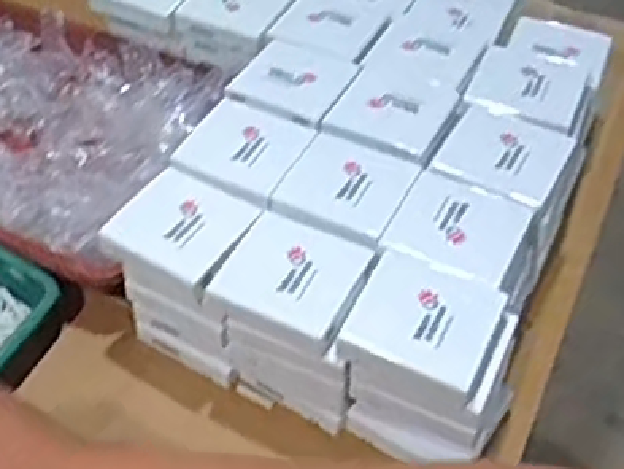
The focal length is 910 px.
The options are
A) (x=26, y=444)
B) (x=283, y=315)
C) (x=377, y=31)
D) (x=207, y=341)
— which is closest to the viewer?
(x=26, y=444)

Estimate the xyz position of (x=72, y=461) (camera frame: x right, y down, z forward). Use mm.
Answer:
(-128, 122, 478)

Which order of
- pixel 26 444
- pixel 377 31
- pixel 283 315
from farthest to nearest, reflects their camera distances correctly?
1. pixel 377 31
2. pixel 283 315
3. pixel 26 444

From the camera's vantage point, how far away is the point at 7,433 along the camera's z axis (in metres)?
0.480

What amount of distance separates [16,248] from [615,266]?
1.241 metres

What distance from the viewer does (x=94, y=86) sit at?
850 mm

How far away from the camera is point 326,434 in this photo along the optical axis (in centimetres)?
64.0

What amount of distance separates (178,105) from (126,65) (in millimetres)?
91

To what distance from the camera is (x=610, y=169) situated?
0.797m

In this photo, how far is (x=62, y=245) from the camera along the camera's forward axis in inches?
27.76

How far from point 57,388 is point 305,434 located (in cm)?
18.6

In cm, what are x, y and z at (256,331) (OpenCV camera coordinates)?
(-3.7, 6.4, 60.6)

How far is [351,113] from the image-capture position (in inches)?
28.42

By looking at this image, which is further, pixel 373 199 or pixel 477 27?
pixel 477 27

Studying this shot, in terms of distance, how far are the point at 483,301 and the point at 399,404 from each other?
86 millimetres

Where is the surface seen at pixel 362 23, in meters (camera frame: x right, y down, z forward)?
(0.044, -0.186, 0.806)

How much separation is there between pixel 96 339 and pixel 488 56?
1.307 ft

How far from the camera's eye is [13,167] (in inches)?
31.00

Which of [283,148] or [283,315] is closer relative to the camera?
[283,315]

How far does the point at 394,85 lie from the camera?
744 mm

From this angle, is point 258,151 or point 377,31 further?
point 377,31

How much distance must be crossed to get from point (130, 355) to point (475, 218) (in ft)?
0.888

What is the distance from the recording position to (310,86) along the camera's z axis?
2.406 feet
